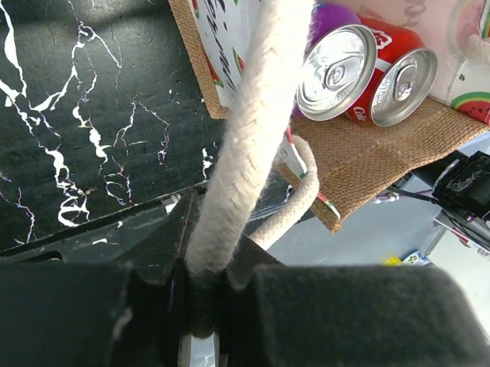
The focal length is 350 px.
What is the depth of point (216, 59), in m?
0.25
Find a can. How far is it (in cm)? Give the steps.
Location: (404, 72)
Opposite edges: (386, 126), (400, 27)
Apparent size = √((400 − 386)² + (126 − 27)²) = 100 px
Actual size ≈ 6.2 cm
Distance from the camera = focal length × actual size / apparent size = 350 × 6.2 / 100 = 21.7 cm
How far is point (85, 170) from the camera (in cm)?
29.0
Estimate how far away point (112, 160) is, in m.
0.30
